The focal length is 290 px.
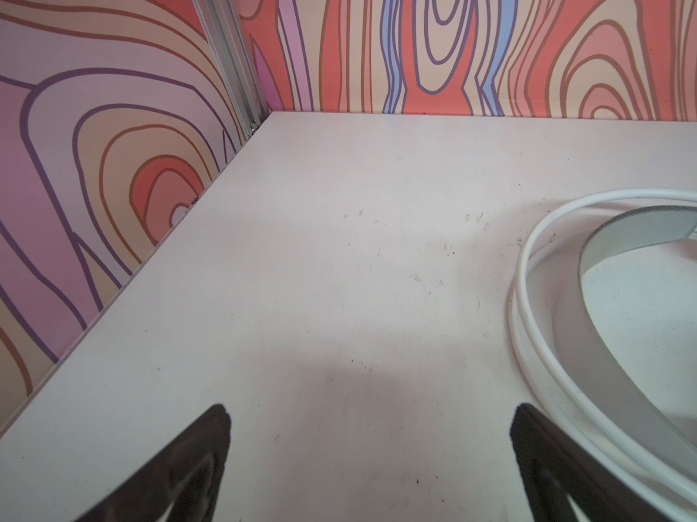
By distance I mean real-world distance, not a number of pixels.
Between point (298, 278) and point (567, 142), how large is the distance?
31.1 cm

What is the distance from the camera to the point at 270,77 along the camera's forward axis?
43.4 cm

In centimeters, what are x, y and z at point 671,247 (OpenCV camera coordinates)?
(24.4, -1.0, 20.1)

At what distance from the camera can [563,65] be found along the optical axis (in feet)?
1.060

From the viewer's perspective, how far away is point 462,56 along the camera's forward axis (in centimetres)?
34.7

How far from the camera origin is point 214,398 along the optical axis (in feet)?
0.605

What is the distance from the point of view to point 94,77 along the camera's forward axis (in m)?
0.275

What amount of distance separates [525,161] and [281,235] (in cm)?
25.2

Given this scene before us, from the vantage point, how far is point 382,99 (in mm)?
410

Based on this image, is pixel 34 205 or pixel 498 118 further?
pixel 498 118

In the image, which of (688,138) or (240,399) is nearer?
(240,399)

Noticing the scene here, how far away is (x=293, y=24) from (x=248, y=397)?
41.2 centimetres

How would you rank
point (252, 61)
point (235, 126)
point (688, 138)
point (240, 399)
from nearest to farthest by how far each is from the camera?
point (240, 399) < point (688, 138) < point (252, 61) < point (235, 126)

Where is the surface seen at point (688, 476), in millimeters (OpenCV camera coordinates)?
(132, 79, 105)

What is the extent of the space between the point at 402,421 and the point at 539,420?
9.7 cm

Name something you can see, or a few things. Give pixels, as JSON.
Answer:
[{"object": "white headband", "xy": [534, 316]}]

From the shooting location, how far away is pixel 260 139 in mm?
376

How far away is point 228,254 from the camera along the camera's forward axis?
259mm
